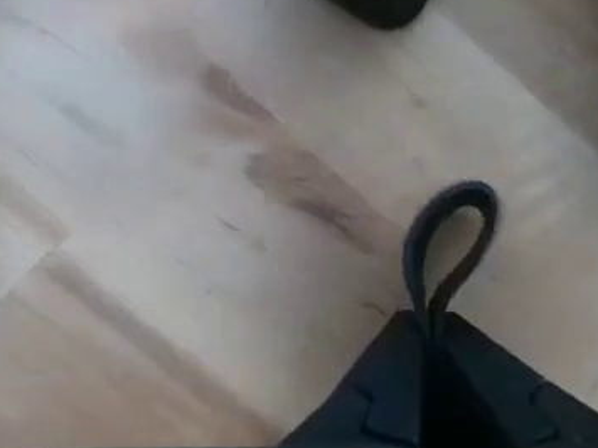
depth from camera for the point at (x=162, y=442)
(Unit: cm) Leave out the unit. 10.8
How much is the distance from the point at (x=253, y=229) to the point at (x=243, y=357) in cm? Leave out the unit. 2.6
How far is the point at (x=549, y=307) from where the picture was taken in cm? Leave out the unit. 10.9
I'd like to know the distance between the point at (x=162, y=442) and the point at (x=549, y=307). (Unit: cm) Leave out the unit. 8.2
please estimate depth for the point at (x=253, y=229)
(Unit: cm) Leave out the unit. 11.4
distance from camera to the point at (x=209, y=396) in cm? Leave out the unit. 10.9
